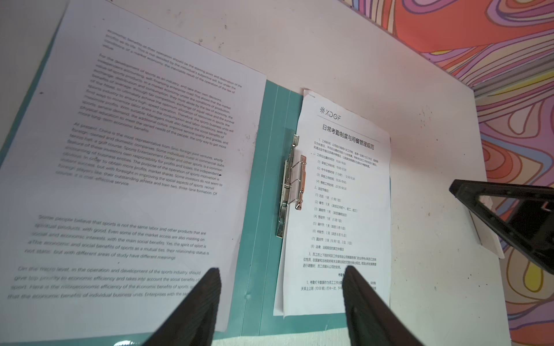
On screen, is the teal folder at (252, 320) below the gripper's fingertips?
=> yes
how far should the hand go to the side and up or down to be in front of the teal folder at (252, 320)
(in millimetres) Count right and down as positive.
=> (-28, 160)
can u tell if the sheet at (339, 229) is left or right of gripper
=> right
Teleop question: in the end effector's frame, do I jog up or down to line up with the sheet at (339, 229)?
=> down
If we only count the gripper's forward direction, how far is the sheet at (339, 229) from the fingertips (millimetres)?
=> 168
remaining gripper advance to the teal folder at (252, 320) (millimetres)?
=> 68
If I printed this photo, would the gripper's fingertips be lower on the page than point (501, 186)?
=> yes
